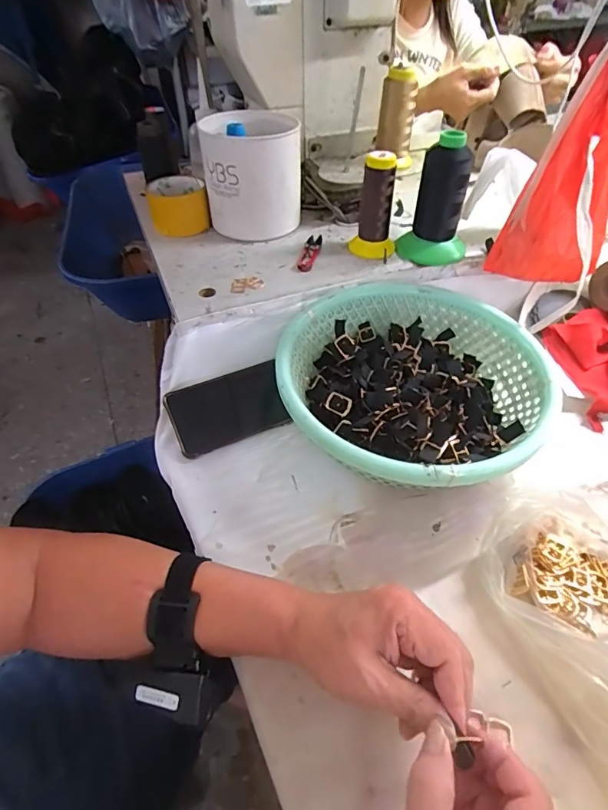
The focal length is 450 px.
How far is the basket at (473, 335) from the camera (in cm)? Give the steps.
Opposite edges: (277, 385), (560, 385)
True span ≈ 30.2 cm
Span in the image = 560 − 277 = 283 px
Depth = focal length × true span / span in the image = 450 × 30.2 / 283 = 48.0 cm
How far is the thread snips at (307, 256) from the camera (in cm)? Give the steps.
Opposite edges: (319, 234), (303, 272)
True span ≈ 5.4 cm
Span in the image = √((319 − 303)² + (272 − 234)²) = 41 px
Depth = focal length × true span / span in the image = 450 × 5.4 / 41 = 59.3 cm
